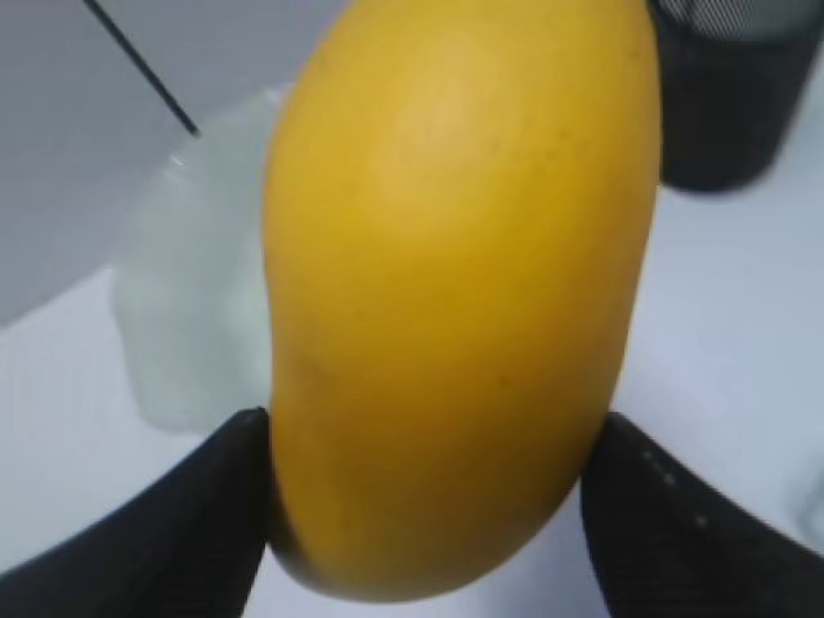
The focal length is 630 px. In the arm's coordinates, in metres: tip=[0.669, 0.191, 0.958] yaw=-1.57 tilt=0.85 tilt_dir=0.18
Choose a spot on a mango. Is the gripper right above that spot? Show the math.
Mango: pixel (451, 258)
Spot straight below the gripper: (426, 473)
Error right in the image ≈ 0.013 m
Error up in the image ≈ 0.015 m
Image right, in the arm's axes = (cos(yaw), sin(yaw)) = (cos(-1.57), sin(-1.57)) = (0.001, -1.000)
Image up, in the arm's axes = (-sin(yaw), cos(yaw)) = (1.000, 0.001)
Move = error right × image right + error up × image up = 0.013 × (0.001, -1.000) + 0.015 × (1.000, 0.001) = (0.015, -0.013) m
Target = tip + move = (0.669, 0.191) + (0.015, -0.013) = (0.684, 0.178) m
Distance to move = √(0.015² + (-0.013)²) = 0.01985 m
Lined up (within 0.02 m)? 0.01985 < 0.02, so yes
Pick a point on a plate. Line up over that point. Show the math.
Plate: pixel (195, 310)
Spot straight below the gripper: (426, 473)
Error right in the image ≈ -0.149 m
Error up in the image ≈ 0.112 m
Image right, in the arm's axes = (cos(yaw), sin(yaw)) = (cos(-1.57), sin(-1.57)) = (0.001, -1.000)
Image up, in the arm's axes = (-sin(yaw), cos(yaw)) = (1.000, 0.001)
Move = error right × image right + error up × image up = -0.149 × (0.001, -1.000) + 0.112 × (1.000, 0.001) = (0.112, 0.149) m
Target = tip + move = (0.669, 0.191) + (0.112, 0.149) = (0.781, 0.340) m
Distance to move = √(0.112² + 0.149²) = 0.186 m
Already lined up (within 0.02 m)? 0.186 ≥ 0.02, so no
